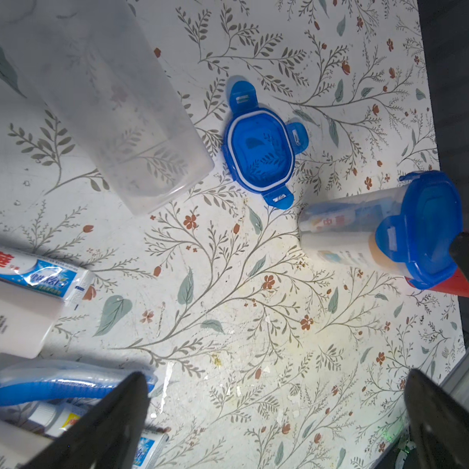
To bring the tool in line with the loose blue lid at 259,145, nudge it left.
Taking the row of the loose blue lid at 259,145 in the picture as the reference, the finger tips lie below it.
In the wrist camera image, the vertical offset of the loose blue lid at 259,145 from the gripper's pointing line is 1.5 inches up.
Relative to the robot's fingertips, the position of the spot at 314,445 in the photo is lower.
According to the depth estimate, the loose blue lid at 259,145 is 11.3 inches from the camera.
